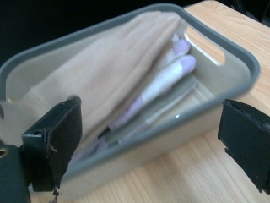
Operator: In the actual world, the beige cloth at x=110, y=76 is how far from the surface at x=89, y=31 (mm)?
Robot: Roughly 96 millimetres.
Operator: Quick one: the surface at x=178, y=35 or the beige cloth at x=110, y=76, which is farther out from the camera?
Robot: The surface at x=178, y=35.
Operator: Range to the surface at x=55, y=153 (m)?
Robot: Roughly 0.066 metres.
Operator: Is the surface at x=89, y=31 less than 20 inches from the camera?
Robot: Yes.
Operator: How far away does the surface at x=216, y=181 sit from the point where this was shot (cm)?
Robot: Roughly 20.4 centimetres.
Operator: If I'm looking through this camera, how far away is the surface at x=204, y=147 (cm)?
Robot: Roughly 22.8 centimetres.
